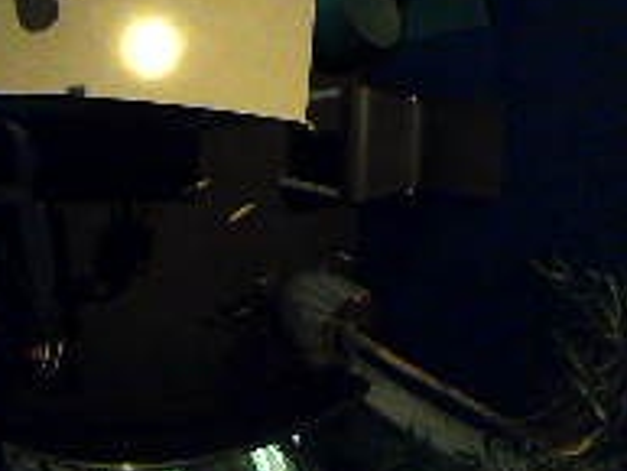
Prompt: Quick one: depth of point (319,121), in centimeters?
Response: 134 cm.

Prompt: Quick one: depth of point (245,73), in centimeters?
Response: 22 cm.

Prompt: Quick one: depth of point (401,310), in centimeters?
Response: 188 cm.

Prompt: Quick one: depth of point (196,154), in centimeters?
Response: 100 cm.

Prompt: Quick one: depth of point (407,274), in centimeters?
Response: 174 cm.

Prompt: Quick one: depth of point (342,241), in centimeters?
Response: 191 cm.

